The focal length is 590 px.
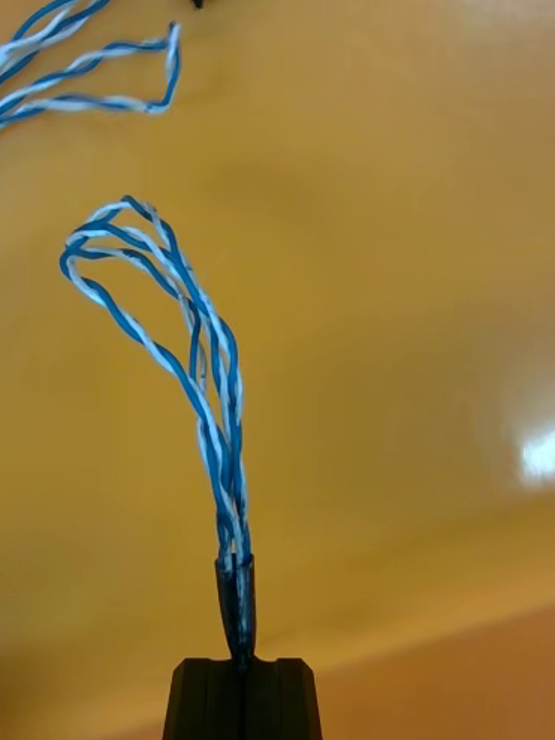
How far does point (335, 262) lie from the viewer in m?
0.14

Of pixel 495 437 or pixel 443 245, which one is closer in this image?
pixel 443 245

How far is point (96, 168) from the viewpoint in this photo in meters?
0.13

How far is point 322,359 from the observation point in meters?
0.15

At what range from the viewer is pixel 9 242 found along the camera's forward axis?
131mm

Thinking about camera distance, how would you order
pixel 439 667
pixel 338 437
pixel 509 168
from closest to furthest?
pixel 509 168 → pixel 338 437 → pixel 439 667

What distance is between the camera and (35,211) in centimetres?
12.9

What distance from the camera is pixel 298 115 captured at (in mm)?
129

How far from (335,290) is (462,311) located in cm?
3.4

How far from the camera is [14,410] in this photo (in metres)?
0.15

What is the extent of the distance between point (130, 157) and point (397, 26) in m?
0.06

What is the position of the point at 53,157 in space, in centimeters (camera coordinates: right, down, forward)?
(-4.8, -4.6, 12.6)

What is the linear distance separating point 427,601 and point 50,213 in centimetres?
16.1

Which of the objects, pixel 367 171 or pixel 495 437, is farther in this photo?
pixel 495 437

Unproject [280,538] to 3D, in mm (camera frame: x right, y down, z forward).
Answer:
(1, 50, 174)

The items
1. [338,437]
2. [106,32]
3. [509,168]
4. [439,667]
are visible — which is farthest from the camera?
[439,667]

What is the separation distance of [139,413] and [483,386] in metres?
0.09

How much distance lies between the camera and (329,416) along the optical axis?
0.16m

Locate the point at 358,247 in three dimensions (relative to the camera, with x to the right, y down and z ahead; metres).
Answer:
(0.019, -0.029, 0.142)

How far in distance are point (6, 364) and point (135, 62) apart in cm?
7.5

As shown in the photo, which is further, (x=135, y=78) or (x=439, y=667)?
(x=439, y=667)

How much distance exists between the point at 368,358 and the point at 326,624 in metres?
0.09

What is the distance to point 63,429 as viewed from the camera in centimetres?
15.1
